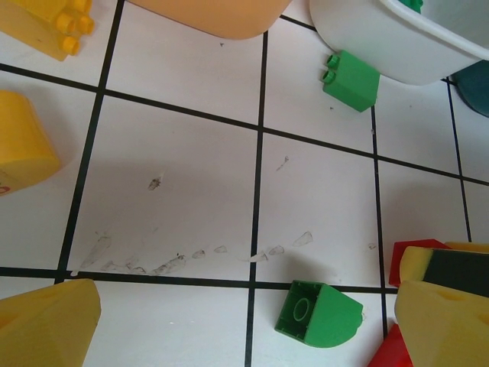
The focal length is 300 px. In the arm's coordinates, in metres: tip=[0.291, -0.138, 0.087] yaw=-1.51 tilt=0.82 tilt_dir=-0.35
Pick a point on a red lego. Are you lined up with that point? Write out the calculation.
Red lego: pixel (396, 275)
Where the gripper would land, going straight down: (189, 285)
Error right in the image ≈ 0.145 m
Error up in the image ≈ 0.003 m
Image right, in the arm's axes = (cos(yaw), sin(yaw)) = (cos(-1.51), sin(-1.51)) = (0.061, -0.998)
Image up, in the arm's axes = (-sin(yaw), cos(yaw)) = (0.998, 0.061)
Move = error right * image right + error up * image up = 0.145 * (0.061, -0.998) + 0.003 * (0.998, 0.061) = (0.012, -0.145) m
New position = tip + move = (0.291, -0.138) + (0.012, -0.145) = (0.303, -0.283) m
Length of the move = sqrt(0.012^2 + (-0.145)^2) = 0.145 m
Lined up (within 0.02 m)? 0.145 >= 0.02, so no
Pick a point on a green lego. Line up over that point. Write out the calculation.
Green lego: pixel (322, 317)
Where the gripper would land, going straight down: (189, 285)
Error right in the image ≈ 0.062 m
Error up in the image ≈ -0.016 m
Image right, in the arm's axes = (cos(yaw), sin(yaw)) = (cos(-1.51), sin(-1.51)) = (0.061, -0.998)
Image up, in the arm's axes = (-sin(yaw), cos(yaw)) = (0.998, 0.061)
Move = error right * image right + error up * image up = 0.062 * (0.061, -0.998) + (-0.016) * (0.998, 0.061) = (-0.012, -0.063) m
New position = tip + move = (0.291, -0.138) + (-0.012, -0.063) = (0.279, -0.201) m
Length of the move = sqrt((-0.012)^2 + (-0.063)^2) = 0.064 m
Lined up before the move (within 0.02 m)? 0.064 >= 0.02, so no
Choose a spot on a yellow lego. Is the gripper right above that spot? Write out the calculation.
Yellow lego: pixel (51, 26)
Where the gripper would land, going straight down: (189, 285)
Error right in the image ≈ -0.078 m
Error up in the image ≈ 0.118 m
Image right, in the arm's axes = (cos(yaw), sin(yaw)) = (cos(-1.51), sin(-1.51)) = (0.061, -0.998)
Image up, in the arm's axes = (-sin(yaw), cos(yaw)) = (0.998, 0.061)
Move = error right * image right + error up * image up = -0.078 * (0.061, -0.998) + 0.118 * (0.998, 0.061) = (0.113, 0.085) m
New position = tip + move = (0.291, -0.138) + (0.113, 0.085) = (0.404, -0.053) m
Length of the move = sqrt(0.113^2 + 0.085^2) = 0.141 m
Lined up (within 0.02 m)? 0.141 >= 0.02, so no
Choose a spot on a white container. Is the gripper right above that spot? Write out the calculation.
White container: pixel (416, 49)
Where the gripper would land, going straight down: (189, 285)
Error right in the image ≈ 0.147 m
Error up in the image ≈ 0.160 m
Image right, in the arm's axes = (cos(yaw), sin(yaw)) = (cos(-1.51), sin(-1.51)) = (0.061, -0.998)
Image up, in the arm's axes = (-sin(yaw), cos(yaw)) = (0.998, 0.061)
Move = error right * image right + error up * image up = 0.147 * (0.061, -0.998) + 0.160 * (0.998, 0.061) = (0.169, -0.137) m
New position = tip + move = (0.291, -0.138) + (0.169, -0.137) = (0.460, -0.275) m
Length of the move = sqrt(0.169^2 + (-0.137)^2) = 0.218 m
Lined up (within 0.02 m)? 0.218 >= 0.02, so no
